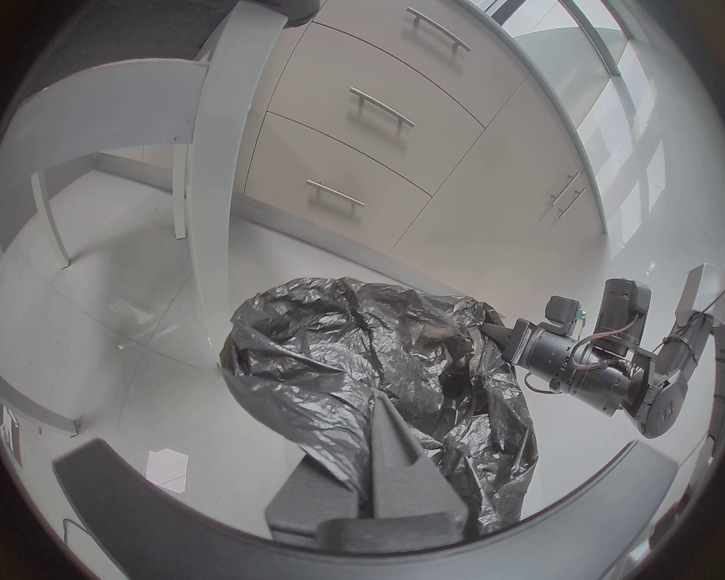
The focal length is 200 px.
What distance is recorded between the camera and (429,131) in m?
0.353

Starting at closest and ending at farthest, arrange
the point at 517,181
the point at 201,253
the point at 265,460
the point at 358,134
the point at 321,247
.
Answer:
the point at 201,253, the point at 265,460, the point at 358,134, the point at 517,181, the point at 321,247

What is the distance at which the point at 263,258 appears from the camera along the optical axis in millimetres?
501

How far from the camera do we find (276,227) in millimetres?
592

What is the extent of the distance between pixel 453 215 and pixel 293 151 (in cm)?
45.5

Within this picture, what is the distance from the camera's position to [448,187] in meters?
0.451

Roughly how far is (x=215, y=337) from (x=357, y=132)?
0.468 metres

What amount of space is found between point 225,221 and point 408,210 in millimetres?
481

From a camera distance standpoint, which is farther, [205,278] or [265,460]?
[265,460]

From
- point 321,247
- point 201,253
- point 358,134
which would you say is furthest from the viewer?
point 321,247

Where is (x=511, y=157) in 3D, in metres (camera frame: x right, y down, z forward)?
(0.395, -0.354, 0.372)

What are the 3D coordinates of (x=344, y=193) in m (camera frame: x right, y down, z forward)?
(-0.044, -0.250, 0.466)

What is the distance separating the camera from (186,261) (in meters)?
0.365

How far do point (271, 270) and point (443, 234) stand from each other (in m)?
0.505

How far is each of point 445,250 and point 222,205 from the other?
0.618 m

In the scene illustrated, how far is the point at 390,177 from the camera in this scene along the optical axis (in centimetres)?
43.8

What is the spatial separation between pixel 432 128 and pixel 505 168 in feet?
0.767

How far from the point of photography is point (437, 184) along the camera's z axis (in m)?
0.448

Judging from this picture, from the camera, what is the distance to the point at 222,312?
176 mm

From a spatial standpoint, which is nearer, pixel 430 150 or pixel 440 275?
pixel 430 150

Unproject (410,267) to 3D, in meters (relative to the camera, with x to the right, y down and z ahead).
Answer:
(0.164, -0.081, 0.653)

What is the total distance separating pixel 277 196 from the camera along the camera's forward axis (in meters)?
0.459

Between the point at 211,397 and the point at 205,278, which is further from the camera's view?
the point at 211,397
